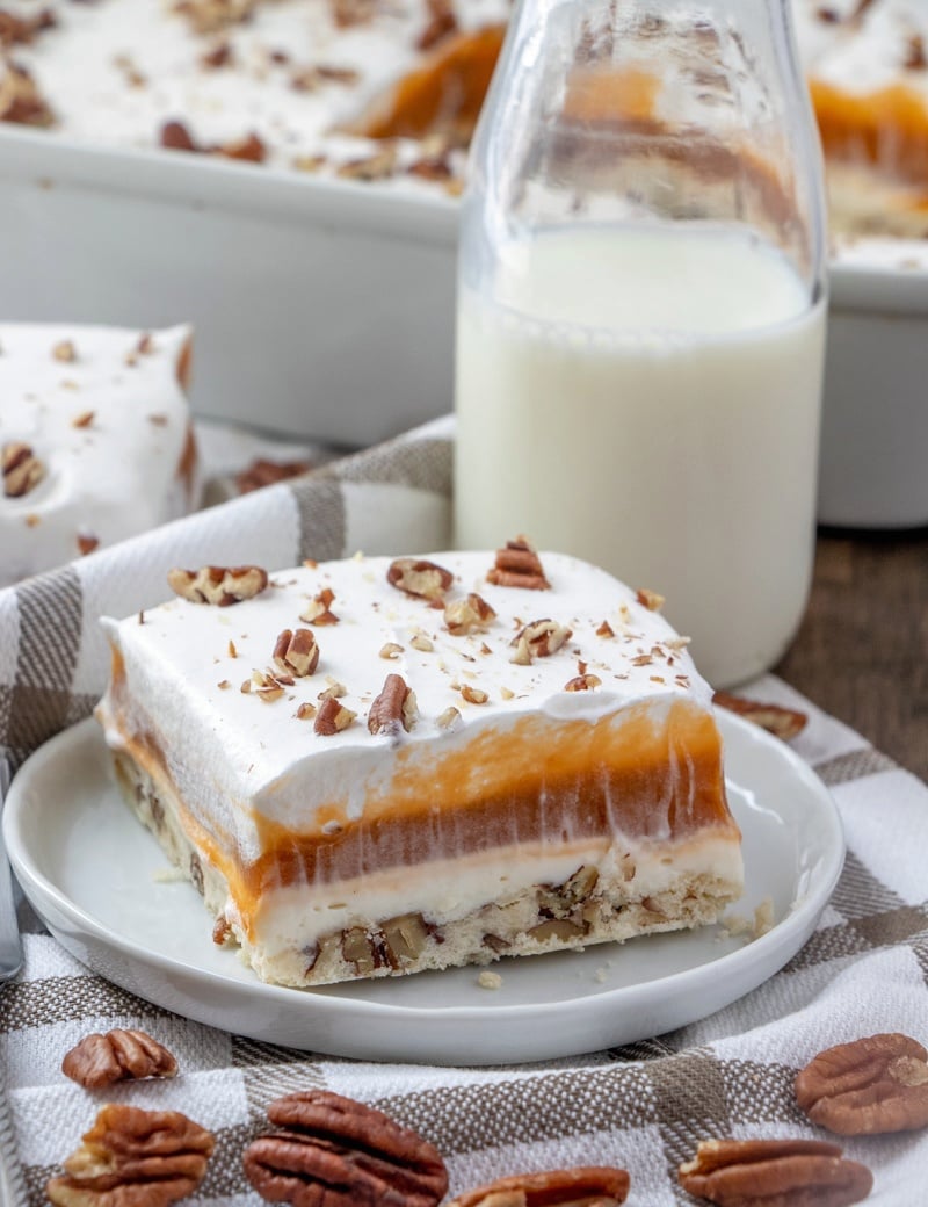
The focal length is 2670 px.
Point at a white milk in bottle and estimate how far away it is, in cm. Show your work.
Location: (651, 423)
Endpoints: (538, 235), (784, 647)
Size in the image = sqrt((784 - 538)^2 + (647 - 235)^2) = 480 px
Physical size: about 8.3 cm
Depth = focal length * physical size / size in the image = 2670 * 8.3 / 480 = 46.2 cm
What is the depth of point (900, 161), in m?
0.609
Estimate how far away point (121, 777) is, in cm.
41.7
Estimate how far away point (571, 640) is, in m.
0.394
